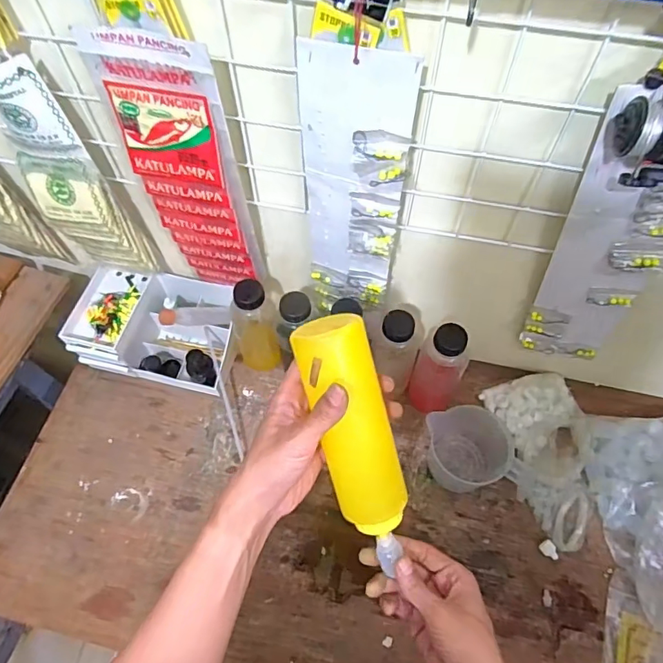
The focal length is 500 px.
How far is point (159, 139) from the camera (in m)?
0.540
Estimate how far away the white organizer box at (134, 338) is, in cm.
78.2
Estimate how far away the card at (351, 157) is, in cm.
53.2
